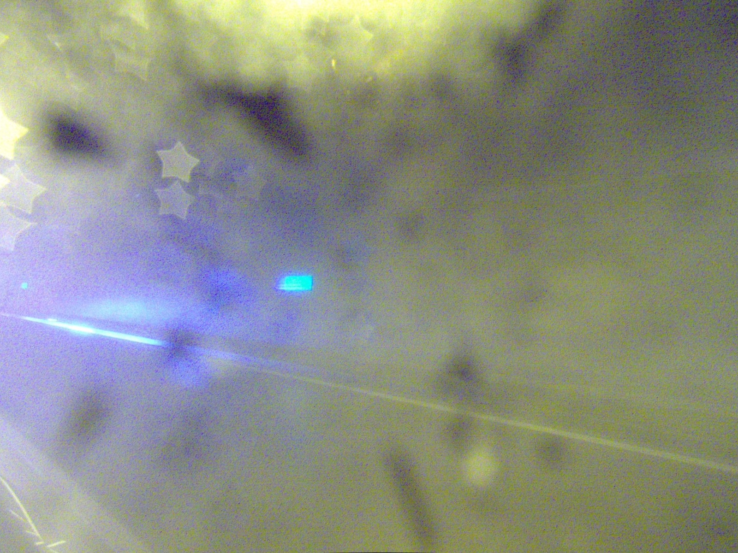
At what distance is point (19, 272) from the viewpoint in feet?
91.3

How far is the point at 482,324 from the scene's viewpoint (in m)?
6.70

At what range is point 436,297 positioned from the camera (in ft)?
24.2

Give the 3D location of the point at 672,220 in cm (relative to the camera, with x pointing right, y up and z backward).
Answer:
(349, 62, -517)

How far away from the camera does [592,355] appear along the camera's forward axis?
5.62m

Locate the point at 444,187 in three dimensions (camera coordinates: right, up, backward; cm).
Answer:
(121, 137, -724)

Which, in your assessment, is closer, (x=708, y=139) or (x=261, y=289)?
(x=708, y=139)

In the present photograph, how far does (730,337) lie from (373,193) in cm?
558

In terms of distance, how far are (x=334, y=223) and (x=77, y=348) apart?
7.55 meters

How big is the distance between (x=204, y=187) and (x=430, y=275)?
7.28 m

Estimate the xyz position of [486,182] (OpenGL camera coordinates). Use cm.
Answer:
(175, 135, -676)

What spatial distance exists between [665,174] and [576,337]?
2.13m

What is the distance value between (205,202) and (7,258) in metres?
25.4

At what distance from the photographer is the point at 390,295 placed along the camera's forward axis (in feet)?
26.4

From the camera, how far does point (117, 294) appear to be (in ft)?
55.7

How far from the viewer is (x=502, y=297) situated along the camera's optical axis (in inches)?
259

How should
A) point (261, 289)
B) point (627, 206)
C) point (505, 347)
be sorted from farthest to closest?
point (261, 289) → point (505, 347) → point (627, 206)

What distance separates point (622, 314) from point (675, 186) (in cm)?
153

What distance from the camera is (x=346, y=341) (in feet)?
28.3

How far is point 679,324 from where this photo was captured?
507 centimetres

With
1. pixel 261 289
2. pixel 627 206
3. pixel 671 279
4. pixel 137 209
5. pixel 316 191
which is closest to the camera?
pixel 671 279

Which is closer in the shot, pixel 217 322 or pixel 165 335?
pixel 217 322

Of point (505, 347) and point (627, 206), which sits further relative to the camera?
point (505, 347)
